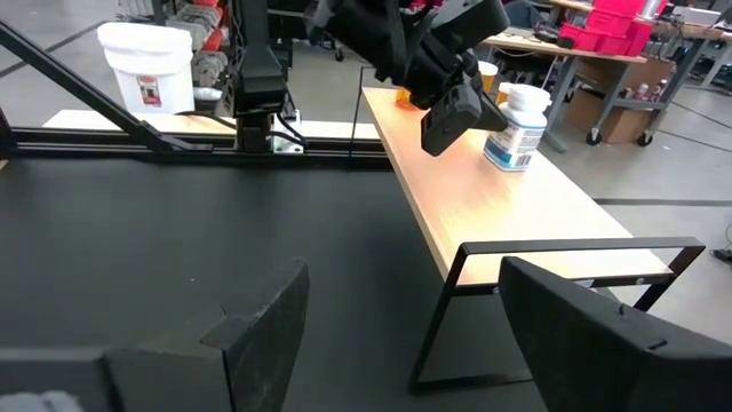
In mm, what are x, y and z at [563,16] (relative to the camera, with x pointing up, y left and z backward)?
(1704, -1744, -3263)

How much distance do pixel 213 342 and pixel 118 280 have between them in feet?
1.384

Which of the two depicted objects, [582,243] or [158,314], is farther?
[158,314]

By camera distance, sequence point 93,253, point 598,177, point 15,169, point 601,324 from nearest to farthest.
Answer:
point 601,324
point 93,253
point 15,169
point 598,177

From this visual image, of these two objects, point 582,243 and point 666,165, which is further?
point 666,165

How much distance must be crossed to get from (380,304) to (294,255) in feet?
0.412

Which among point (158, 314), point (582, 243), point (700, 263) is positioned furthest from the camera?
point (700, 263)

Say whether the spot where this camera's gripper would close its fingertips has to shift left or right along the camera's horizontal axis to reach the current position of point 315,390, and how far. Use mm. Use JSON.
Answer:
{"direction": "left", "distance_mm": 58}

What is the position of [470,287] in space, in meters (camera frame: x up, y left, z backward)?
(-0.057, -0.073, -0.260)

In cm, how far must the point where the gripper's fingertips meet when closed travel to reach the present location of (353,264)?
36.4

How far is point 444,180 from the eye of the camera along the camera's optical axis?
37.3 centimetres

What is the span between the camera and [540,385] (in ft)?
0.281

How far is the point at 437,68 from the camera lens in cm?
33.4

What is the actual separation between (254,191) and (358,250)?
0.629 ft

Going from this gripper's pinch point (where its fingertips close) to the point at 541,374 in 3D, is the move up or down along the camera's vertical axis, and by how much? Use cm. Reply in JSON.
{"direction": "down", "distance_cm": 2.0}

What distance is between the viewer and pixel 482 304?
1.454 ft

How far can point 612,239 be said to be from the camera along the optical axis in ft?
0.894

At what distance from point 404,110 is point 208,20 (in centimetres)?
262.2

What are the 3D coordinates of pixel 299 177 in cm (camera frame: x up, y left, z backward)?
(4.8, 11.2, -60.5)

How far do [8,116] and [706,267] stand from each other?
4.118 m

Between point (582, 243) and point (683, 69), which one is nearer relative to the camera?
point (582, 243)

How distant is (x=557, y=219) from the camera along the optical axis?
1.144ft

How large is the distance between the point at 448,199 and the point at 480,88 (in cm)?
10.8

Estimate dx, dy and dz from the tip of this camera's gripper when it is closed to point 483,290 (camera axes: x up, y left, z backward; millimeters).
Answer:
(-41, -72, -155)

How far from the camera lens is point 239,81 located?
0.532m

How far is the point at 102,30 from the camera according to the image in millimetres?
1936

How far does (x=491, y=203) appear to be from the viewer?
35.3cm
